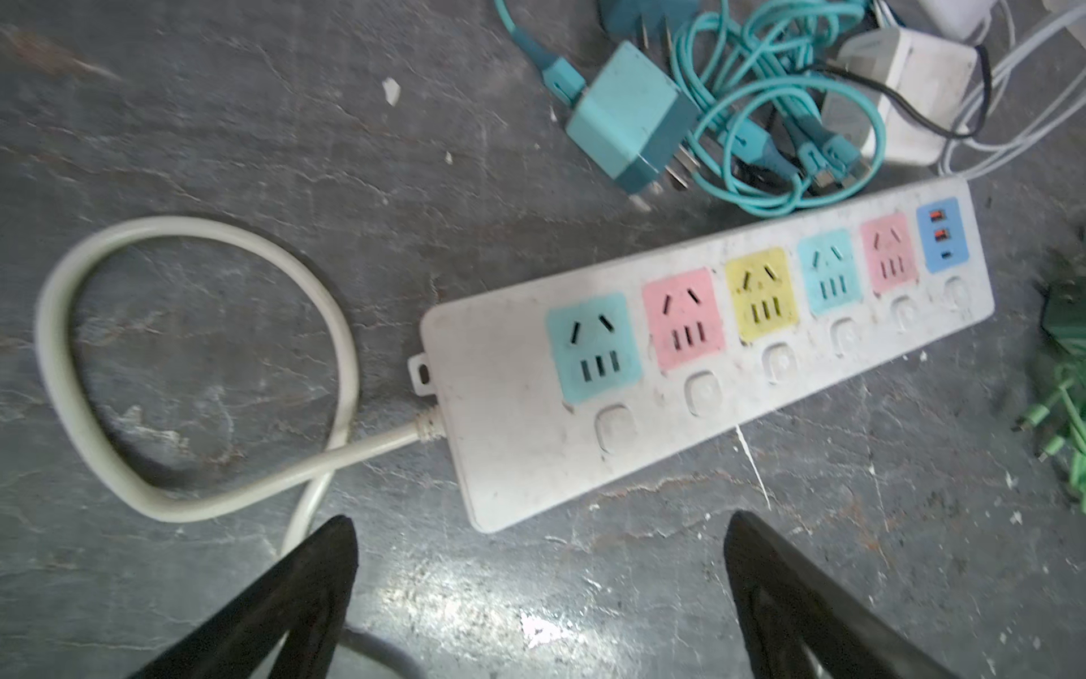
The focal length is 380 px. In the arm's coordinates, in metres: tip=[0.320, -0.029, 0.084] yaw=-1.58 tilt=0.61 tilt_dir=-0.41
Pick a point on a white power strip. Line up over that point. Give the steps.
White power strip: at (582, 371)
Going straight down, the gripper lands at: (505, 481)
Offset right in the image ≈ 0.031 m
Offset up in the image ≈ 0.037 m
Image right, in the arm's axes = (cos(yaw), sin(yaw)) = (cos(-1.58), sin(-1.58)) = (-0.009, -1.000)
Image up, in the arm's axes = (-sin(yaw), cos(yaw)) = (1.000, -0.009)
Move = offset right · image right + offset up · image up = 0.031 · (-0.009, -1.000) + 0.037 · (1.000, -0.009) = (0.037, -0.031) m
Goal = tip + move = (0.320, -0.029) + (0.037, -0.031) = (0.357, -0.060) m
Length of the move = √(0.037² + (-0.031)²) = 0.048 m
Lined up before the move (within 0.02 m)? 0.048 ≥ 0.02, so no
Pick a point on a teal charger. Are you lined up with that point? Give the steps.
Teal charger: at (635, 116)
Going straight down, the gripper lands at: (505, 481)
Offset right in the image ≈ 0.055 m
Offset up in the image ≈ 0.139 m
Image right, in the arm's axes = (cos(yaw), sin(yaw)) = (cos(-1.58), sin(-1.58)) = (-0.009, -1.000)
Image up, in the arm's axes = (-sin(yaw), cos(yaw)) = (1.000, -0.009)
Move = offset right · image right + offset up · image up = 0.055 · (-0.009, -1.000) + 0.139 · (1.000, -0.009) = (0.139, -0.056) m
Goal = tip + move = (0.320, -0.029) + (0.139, -0.056) = (0.459, -0.085) m
Length of the move = √(0.139² + (-0.056)²) = 0.150 m
Lined up (within 0.02 m)? 0.150 ≥ 0.02, so no
